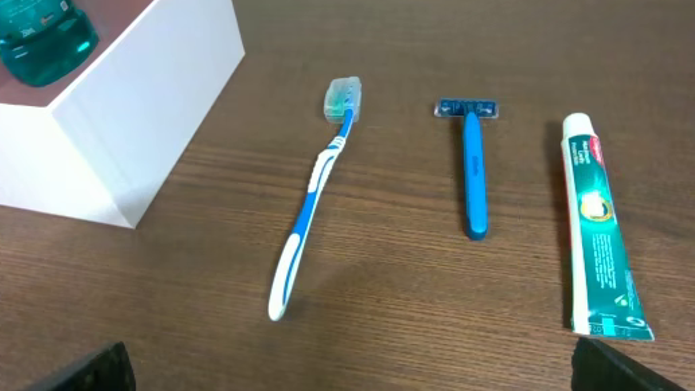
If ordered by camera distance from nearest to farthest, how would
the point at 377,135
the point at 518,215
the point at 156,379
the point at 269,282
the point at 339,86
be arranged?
the point at 156,379
the point at 269,282
the point at 518,215
the point at 377,135
the point at 339,86

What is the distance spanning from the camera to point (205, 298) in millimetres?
233

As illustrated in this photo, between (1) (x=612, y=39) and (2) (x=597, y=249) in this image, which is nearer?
(2) (x=597, y=249)

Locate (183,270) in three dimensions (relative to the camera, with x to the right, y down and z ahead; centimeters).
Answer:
(-9.3, 4.3, 24.4)

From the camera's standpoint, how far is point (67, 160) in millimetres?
220

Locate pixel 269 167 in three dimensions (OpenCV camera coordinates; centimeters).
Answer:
(-5.2, -1.9, 29.3)

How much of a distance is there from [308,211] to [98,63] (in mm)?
133

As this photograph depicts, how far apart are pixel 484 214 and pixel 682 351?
4.39 inches

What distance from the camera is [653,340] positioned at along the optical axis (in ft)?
0.682

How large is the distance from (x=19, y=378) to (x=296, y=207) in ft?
0.545

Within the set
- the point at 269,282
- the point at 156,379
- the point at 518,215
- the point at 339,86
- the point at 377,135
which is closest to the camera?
the point at 156,379

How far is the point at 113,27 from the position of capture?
393 millimetres

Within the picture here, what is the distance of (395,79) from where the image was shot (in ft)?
1.141

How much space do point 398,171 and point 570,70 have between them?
17.4 centimetres

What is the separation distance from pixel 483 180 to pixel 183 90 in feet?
0.668

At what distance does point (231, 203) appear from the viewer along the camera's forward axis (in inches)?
10.79

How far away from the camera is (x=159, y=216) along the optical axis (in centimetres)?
27.0

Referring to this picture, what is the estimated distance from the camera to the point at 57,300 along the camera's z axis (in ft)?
0.774

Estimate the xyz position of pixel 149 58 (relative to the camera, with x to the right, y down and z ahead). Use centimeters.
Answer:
(-11.5, -8.0, 25.3)

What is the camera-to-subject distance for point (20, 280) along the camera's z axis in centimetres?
24.5

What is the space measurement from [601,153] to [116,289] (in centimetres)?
30.9

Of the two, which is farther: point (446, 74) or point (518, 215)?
point (446, 74)

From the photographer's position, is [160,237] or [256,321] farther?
[160,237]
